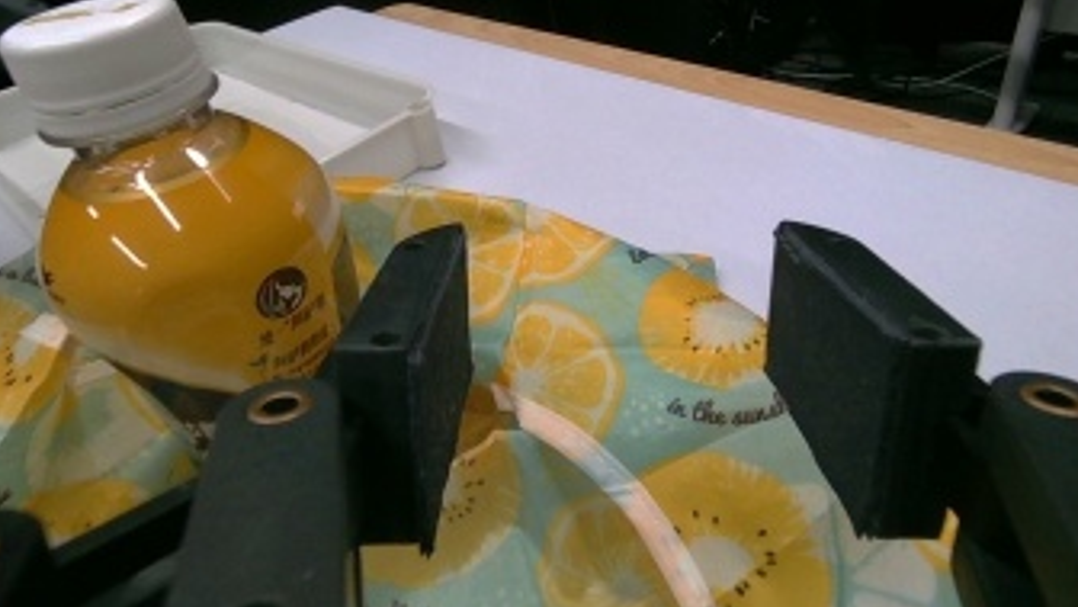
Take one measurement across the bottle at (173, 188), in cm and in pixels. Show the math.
True size ≈ 5.0 cm
Endpoints: (50, 298), (249, 121)
Apparent size = √((249 − 50)² + (298 − 121)²) = 266 px
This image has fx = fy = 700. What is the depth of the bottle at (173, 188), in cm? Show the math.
Depth = focal length × true size ÷ apparent size = 700 × 5.0 ÷ 266 = 13.2 cm
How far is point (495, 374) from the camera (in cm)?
18.1
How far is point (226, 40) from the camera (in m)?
0.560
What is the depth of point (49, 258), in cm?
13.2
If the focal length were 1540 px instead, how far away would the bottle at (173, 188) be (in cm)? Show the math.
Depth = focal length × true size ÷ apparent size = 1540 × 5.0 ÷ 266 = 28.9 cm
